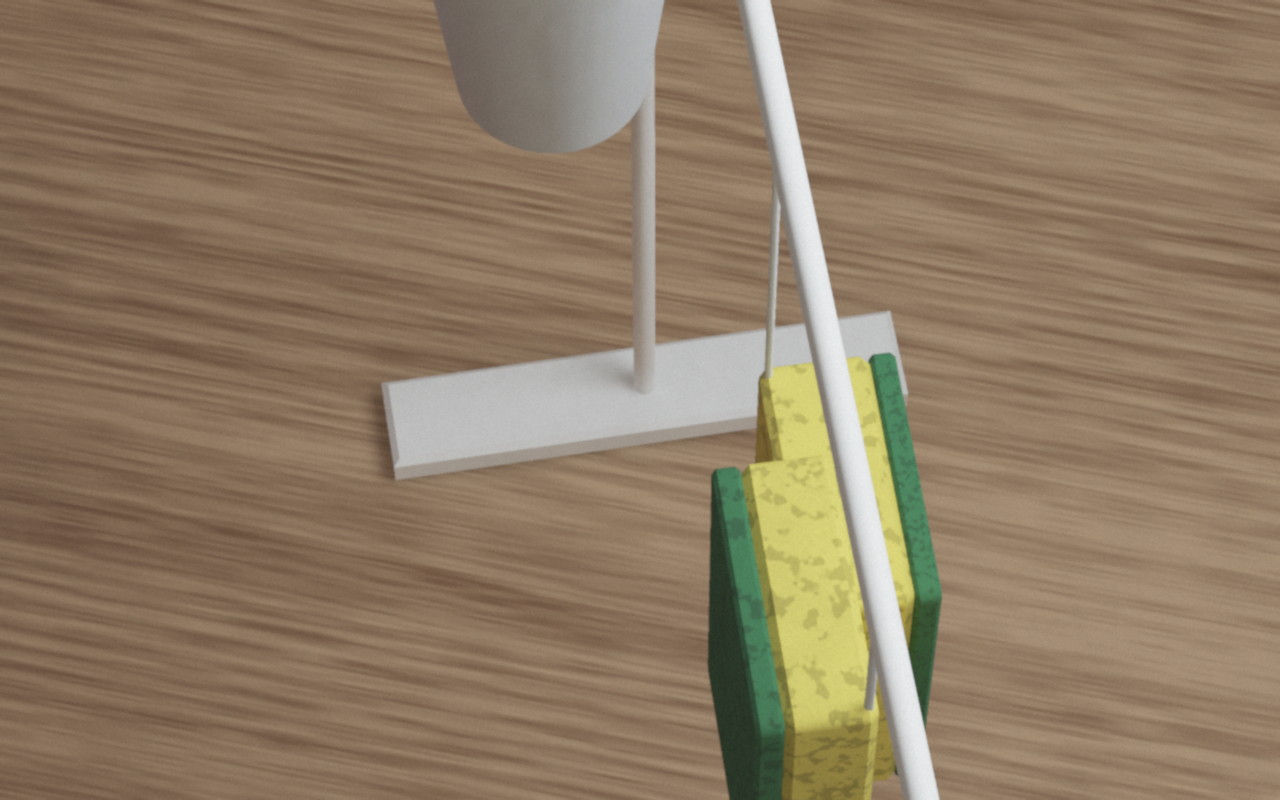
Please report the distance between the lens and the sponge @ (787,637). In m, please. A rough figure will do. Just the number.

0.9

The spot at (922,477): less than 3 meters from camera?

yes

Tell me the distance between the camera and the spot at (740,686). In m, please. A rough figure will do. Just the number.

0.9

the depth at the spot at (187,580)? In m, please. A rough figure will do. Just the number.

1.3

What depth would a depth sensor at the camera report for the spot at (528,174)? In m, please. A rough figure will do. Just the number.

1.4

